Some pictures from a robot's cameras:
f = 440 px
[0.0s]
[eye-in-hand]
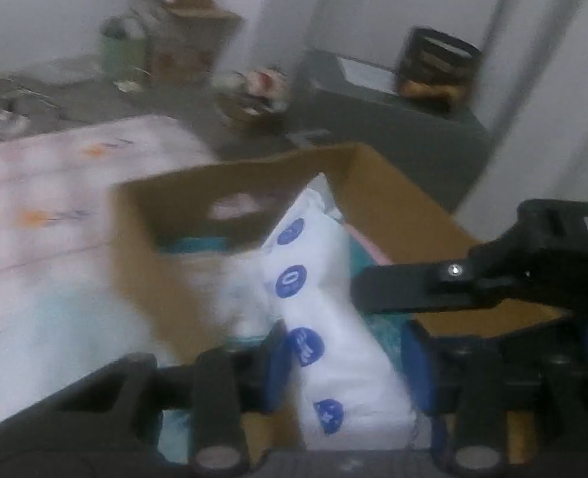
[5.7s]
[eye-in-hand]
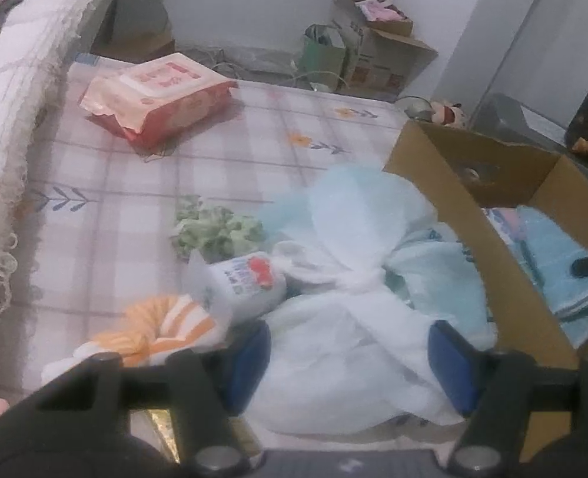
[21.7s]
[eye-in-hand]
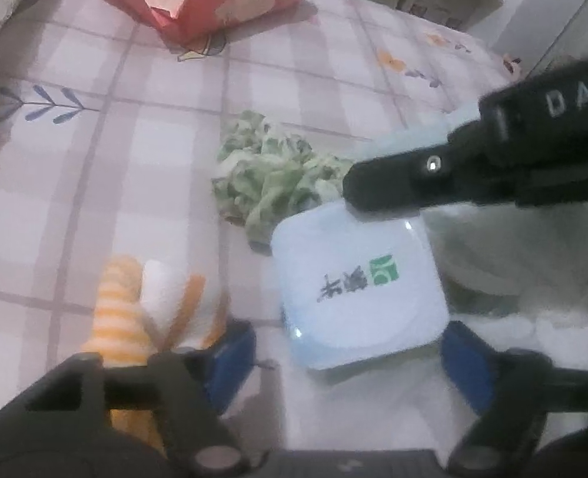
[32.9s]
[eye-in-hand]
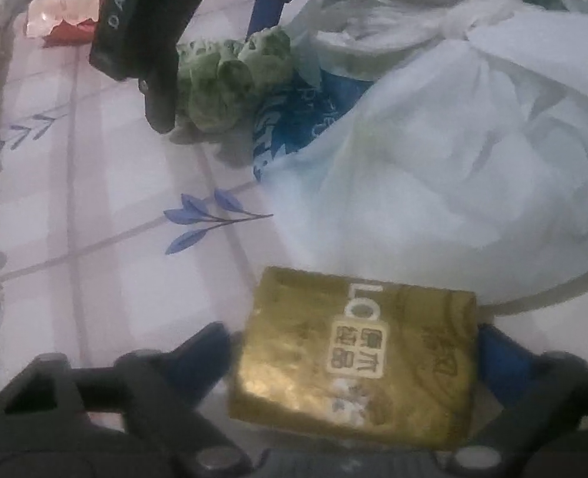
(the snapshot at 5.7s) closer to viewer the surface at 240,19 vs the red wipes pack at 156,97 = red wipes pack at 156,97
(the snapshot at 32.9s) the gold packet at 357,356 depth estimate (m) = 0.131
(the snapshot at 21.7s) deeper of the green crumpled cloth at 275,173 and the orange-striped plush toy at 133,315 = green crumpled cloth
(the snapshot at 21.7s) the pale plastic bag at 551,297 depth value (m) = 0.150
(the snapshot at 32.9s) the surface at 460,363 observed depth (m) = 0.125
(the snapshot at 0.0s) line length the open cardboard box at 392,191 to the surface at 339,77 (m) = 0.804
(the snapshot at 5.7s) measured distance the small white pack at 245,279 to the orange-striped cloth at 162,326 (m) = 0.071
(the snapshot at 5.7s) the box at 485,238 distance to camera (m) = 0.345
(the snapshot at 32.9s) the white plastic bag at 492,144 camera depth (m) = 0.130
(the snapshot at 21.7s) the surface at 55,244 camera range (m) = 0.190
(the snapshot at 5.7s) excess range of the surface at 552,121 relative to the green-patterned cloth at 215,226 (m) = 0.971
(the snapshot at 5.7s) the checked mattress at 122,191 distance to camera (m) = 0.427
